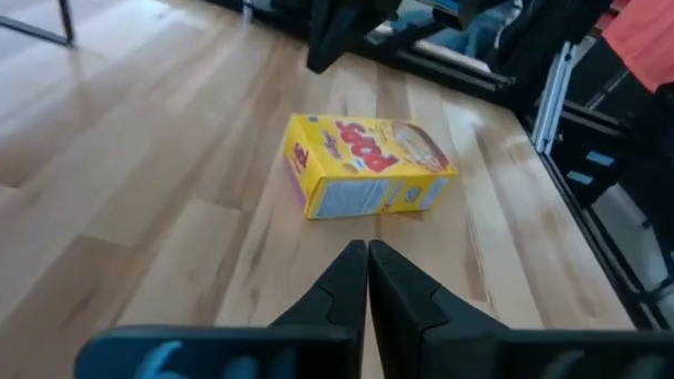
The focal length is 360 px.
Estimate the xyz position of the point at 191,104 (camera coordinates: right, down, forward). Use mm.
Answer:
(-128, -75, 313)

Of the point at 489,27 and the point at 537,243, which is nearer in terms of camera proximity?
the point at 537,243

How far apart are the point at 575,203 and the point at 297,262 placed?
34.5cm

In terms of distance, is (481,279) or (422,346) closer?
(422,346)

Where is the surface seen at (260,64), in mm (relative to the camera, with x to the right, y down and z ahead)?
(-87, -142, 405)

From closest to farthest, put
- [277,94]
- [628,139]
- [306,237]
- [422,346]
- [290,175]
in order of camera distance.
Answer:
[422,346], [306,237], [290,175], [277,94], [628,139]

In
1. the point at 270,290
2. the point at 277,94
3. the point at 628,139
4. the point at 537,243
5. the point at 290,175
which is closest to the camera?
the point at 270,290

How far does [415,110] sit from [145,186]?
1.055 ft

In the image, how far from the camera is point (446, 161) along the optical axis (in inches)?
11.39

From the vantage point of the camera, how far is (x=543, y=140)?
472 mm

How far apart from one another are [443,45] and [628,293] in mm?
478

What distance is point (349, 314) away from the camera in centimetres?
6.1

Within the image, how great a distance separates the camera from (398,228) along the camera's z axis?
11.03 inches

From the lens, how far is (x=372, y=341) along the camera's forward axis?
20.5 cm

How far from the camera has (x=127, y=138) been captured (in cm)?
26.0

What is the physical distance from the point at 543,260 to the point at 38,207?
0.371 meters

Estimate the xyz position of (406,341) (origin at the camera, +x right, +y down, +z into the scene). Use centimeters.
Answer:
(1.3, 3.0, 6.8)

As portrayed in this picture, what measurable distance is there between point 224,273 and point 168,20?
1.126 ft

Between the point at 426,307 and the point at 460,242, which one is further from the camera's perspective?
the point at 460,242

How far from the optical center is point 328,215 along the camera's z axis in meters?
0.261

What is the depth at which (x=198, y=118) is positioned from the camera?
11.90 inches

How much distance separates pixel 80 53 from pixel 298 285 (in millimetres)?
290

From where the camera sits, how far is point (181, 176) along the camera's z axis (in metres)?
0.250
